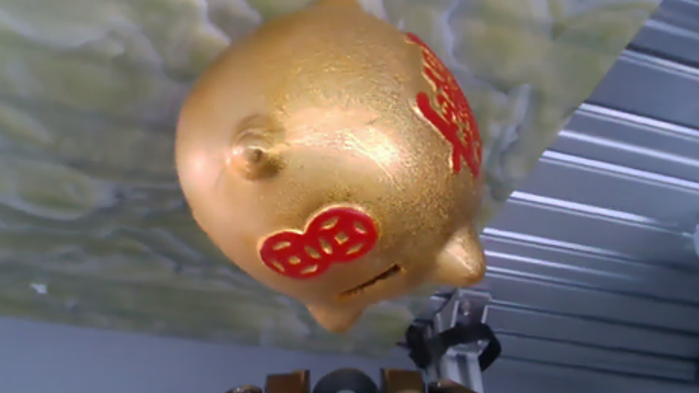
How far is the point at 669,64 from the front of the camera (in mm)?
369

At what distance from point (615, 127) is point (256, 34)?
23.1cm

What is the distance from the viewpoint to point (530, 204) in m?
0.450

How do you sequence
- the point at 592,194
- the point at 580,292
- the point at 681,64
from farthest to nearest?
the point at 580,292 → the point at 592,194 → the point at 681,64

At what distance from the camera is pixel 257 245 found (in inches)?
10.81

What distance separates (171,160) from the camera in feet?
1.319

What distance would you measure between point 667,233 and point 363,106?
32.1cm

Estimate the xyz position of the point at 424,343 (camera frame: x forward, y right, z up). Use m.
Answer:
(0.548, 0.060, -0.118)

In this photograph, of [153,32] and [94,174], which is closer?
[153,32]

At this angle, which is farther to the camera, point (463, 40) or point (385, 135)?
point (463, 40)

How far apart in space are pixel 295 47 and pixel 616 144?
238 mm

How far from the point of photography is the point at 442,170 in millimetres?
274

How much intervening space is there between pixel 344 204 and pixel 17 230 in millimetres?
282

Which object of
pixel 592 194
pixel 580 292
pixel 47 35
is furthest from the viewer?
pixel 580 292

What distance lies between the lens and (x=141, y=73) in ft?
1.160

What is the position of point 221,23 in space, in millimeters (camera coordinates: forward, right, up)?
(333, -62, 84)

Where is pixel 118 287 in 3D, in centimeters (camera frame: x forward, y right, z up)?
(49.8, -16.7, -6.6)

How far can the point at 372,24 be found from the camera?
27.7cm

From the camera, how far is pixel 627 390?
666mm

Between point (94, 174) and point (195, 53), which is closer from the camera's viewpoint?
point (195, 53)

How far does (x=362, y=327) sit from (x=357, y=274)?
11.08 inches

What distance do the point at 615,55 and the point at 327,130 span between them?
0.189 m

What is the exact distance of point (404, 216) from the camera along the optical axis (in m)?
0.269
